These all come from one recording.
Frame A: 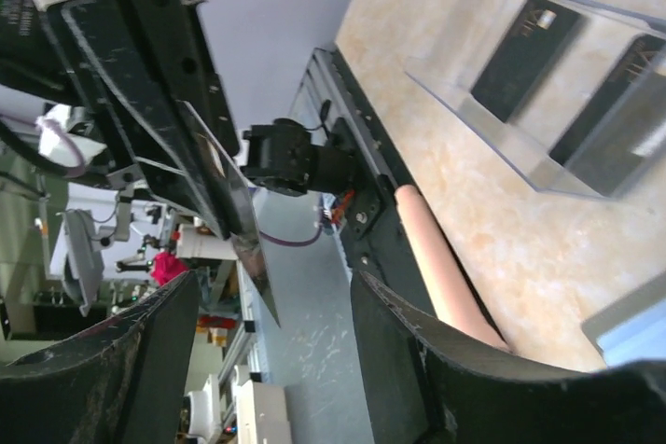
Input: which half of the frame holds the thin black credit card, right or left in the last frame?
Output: right
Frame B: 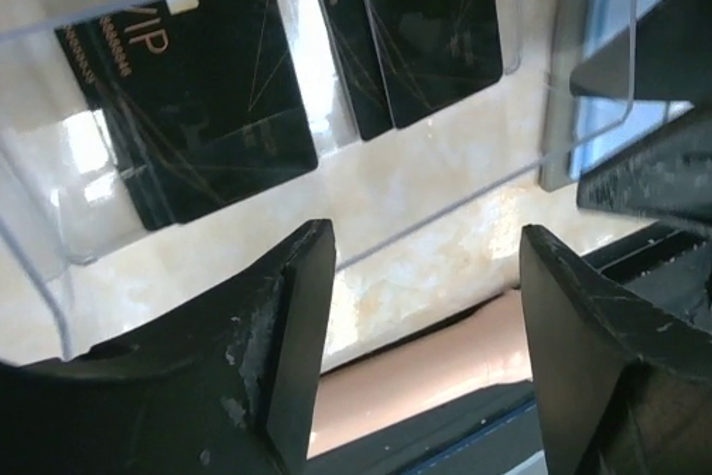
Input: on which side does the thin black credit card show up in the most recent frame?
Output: left
